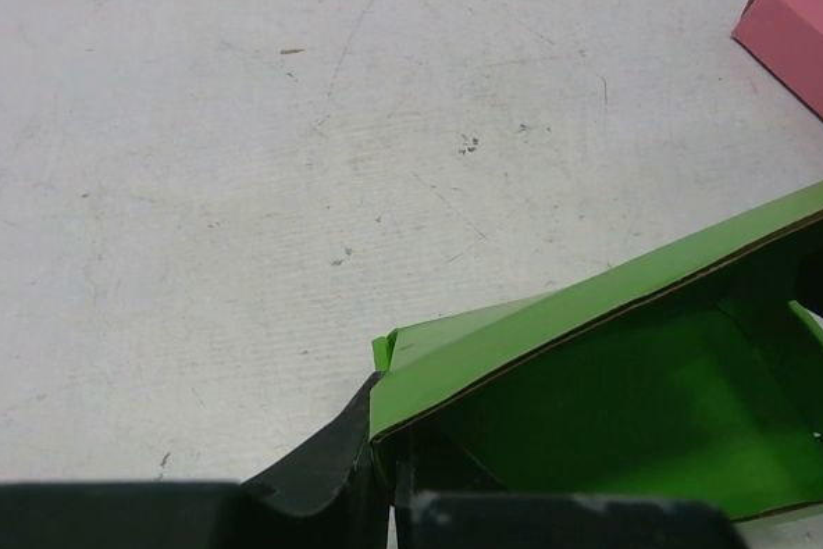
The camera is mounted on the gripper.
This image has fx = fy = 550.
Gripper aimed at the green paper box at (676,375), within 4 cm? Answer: nope
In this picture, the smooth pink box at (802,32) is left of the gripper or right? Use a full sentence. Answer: With respect to the fingers, the smooth pink box at (802,32) is located on the right.
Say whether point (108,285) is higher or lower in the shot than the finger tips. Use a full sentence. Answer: Point (108,285) is higher in the shot.
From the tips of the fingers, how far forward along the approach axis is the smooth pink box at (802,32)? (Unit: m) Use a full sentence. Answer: In the pointing direction, the distance still to close between the jaws and the smooth pink box at (802,32) is 0.167 m.
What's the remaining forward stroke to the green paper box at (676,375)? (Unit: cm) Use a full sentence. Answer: The approach-axis offset between the TCP and the green paper box at (676,375) is 2.4 cm.
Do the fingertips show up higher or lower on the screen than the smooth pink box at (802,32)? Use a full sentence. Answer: In the frame, the fingertips appear lower than the smooth pink box at (802,32).
